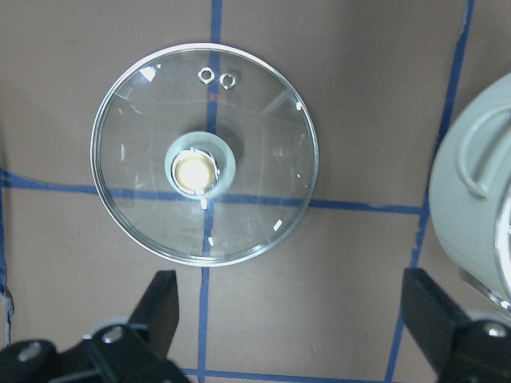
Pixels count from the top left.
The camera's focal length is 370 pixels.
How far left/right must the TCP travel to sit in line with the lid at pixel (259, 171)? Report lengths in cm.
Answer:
1.9 cm left
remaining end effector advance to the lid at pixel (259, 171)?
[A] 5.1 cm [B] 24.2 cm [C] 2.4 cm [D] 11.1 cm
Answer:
B
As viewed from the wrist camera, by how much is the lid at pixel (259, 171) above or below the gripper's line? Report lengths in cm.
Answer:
0.9 cm up
